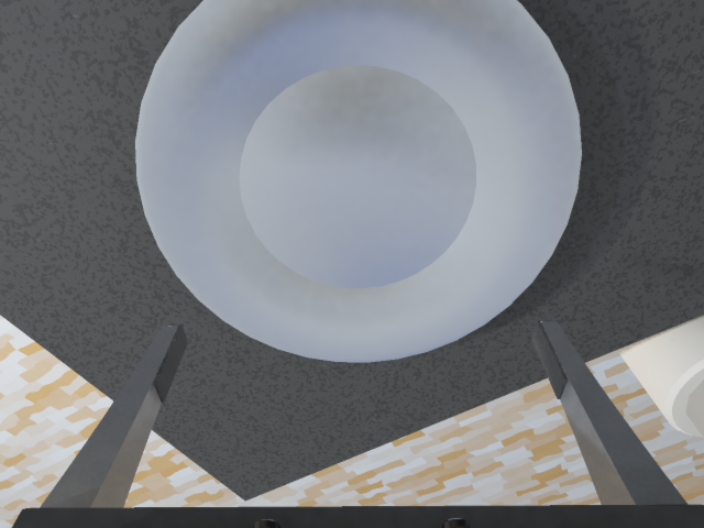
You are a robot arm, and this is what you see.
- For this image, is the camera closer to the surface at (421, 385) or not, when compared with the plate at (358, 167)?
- no
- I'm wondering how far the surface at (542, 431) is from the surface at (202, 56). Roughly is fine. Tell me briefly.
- Looks like 152 cm.
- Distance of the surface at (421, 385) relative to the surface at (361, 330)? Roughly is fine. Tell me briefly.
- Looks like 7 cm.
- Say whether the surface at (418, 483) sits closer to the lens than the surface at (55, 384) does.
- no
